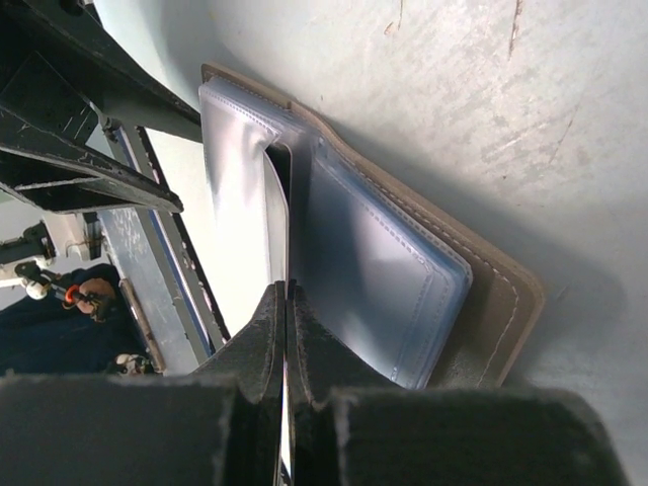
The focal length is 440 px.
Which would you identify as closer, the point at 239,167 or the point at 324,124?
the point at 324,124

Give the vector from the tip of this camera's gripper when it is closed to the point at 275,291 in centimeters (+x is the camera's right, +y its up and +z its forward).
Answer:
(-0.2, 0.2, -1.6)

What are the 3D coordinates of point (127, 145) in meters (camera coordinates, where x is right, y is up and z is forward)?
(-0.177, 0.088, 0.378)

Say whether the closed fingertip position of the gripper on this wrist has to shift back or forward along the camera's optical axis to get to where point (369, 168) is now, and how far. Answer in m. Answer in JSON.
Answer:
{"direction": "back", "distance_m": 0.025}

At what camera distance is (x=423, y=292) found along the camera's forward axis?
10.8 cm

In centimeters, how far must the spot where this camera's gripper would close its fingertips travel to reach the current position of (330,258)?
2.2

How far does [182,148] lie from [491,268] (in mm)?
213

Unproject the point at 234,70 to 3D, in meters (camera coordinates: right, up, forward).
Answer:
(-0.037, 0.070, 0.174)

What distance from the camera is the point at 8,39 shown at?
178mm

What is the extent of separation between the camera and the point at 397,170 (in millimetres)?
121

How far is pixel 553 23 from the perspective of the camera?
7.8cm

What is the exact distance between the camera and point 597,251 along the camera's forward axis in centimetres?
8.5

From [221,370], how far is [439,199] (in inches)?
2.66

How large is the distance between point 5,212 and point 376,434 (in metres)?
2.291

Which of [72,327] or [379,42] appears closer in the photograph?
[379,42]

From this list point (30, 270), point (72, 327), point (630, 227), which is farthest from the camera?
point (72, 327)

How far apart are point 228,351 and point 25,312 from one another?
1268 mm

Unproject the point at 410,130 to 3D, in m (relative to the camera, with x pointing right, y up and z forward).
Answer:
(0.022, 0.028, 0.112)

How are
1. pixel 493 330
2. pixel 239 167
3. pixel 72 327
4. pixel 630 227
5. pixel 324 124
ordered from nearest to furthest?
pixel 630 227
pixel 493 330
pixel 324 124
pixel 239 167
pixel 72 327

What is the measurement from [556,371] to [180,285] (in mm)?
334

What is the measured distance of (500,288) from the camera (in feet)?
0.328

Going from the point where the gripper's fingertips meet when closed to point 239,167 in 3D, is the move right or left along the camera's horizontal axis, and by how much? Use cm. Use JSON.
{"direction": "left", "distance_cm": 2.1}

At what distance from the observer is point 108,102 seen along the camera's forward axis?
209 mm

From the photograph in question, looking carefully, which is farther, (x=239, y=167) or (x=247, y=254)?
(x=247, y=254)

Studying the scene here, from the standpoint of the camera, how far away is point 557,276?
0.308 feet

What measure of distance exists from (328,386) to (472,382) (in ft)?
0.195

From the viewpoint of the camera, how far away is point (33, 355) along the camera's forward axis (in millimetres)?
1021
